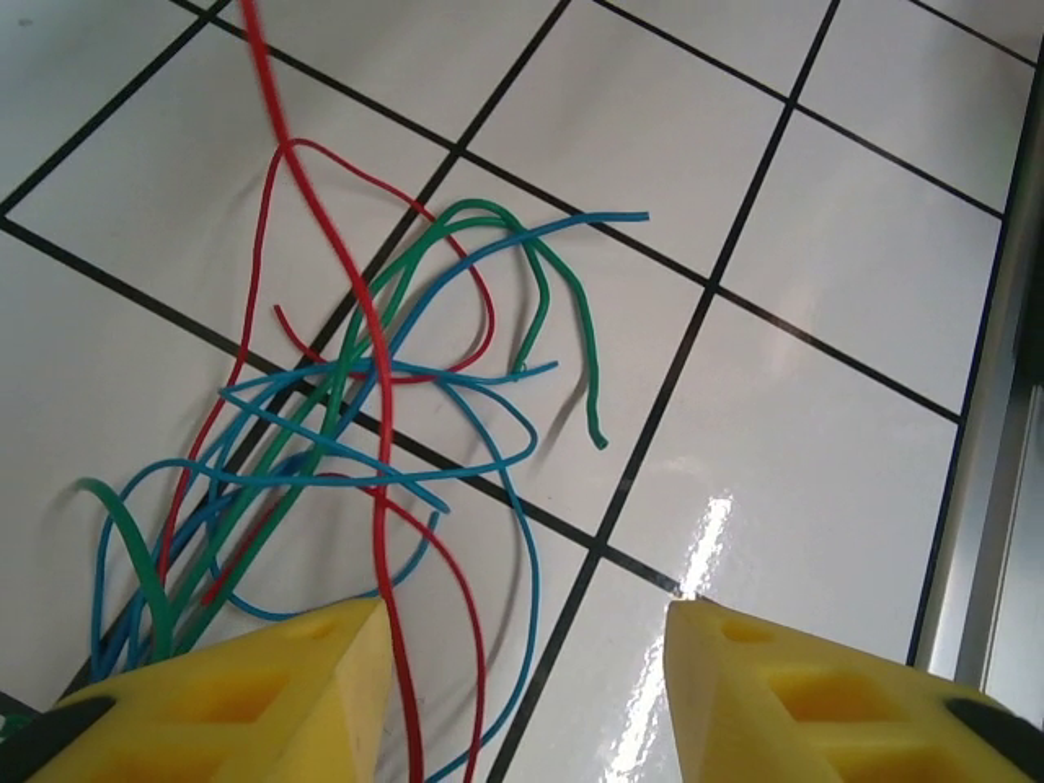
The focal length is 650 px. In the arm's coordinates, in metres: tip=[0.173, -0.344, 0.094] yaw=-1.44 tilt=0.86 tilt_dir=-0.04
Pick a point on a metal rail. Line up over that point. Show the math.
Metal rail: pixel (995, 408)
Spot straight below the gripper: (464, 642)
Offset right in the picture ≈ 0.185 m
Offset up in the picture ≈ 0.078 m
Picture right, in the arm's axes = (cos(yaw), sin(yaw)) = (cos(-1.44), sin(-1.44)) = (0.130, -0.991)
Picture up, in the arm's axes = (-sin(yaw), cos(yaw)) = (0.991, 0.130)
Move = offset right × picture right + offset up × picture up = 0.185 × (0.130, -0.991) + 0.078 × (0.991, 0.130) = (0.101, -0.173) m
Goal = tip + move = (0.173, -0.344) + (0.101, -0.173) = (0.274, -0.517) m
Distance to move = √(0.101² + (-0.173)²) = 0.200 m
Lined up before moving (within 0.02 m)? 0.200 ≥ 0.02, so no
